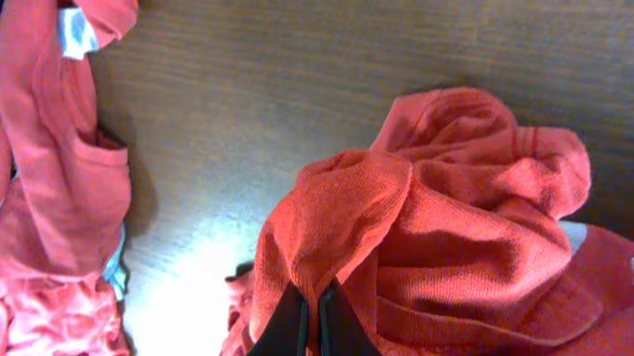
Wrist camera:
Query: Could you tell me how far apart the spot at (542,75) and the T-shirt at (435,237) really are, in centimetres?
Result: 10.0 cm
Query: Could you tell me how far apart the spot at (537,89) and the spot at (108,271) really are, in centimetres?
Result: 36.3 cm
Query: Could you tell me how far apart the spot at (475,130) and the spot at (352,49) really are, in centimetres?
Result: 8.3 cm
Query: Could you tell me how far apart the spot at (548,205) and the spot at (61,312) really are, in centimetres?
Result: 41.2 cm
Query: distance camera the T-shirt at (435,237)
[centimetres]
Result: 15.8 cm
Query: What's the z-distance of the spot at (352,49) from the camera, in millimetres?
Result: 189 mm
